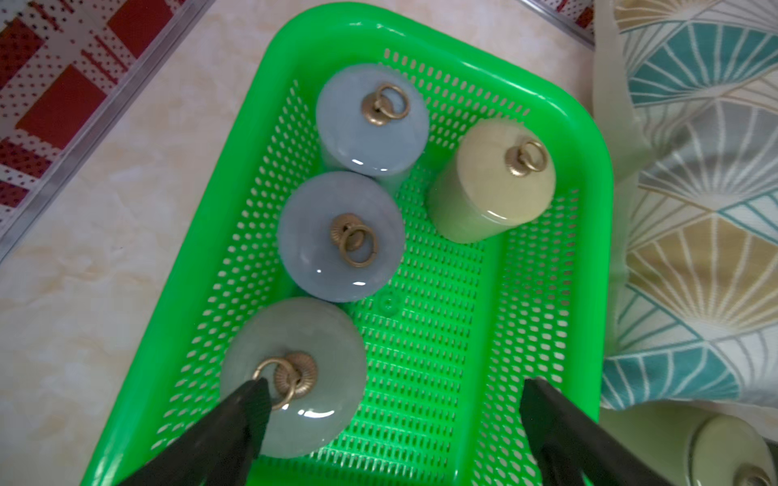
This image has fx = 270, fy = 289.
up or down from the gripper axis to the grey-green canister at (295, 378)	down
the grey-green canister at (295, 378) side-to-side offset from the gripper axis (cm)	left 4.9
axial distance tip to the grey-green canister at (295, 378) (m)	0.032
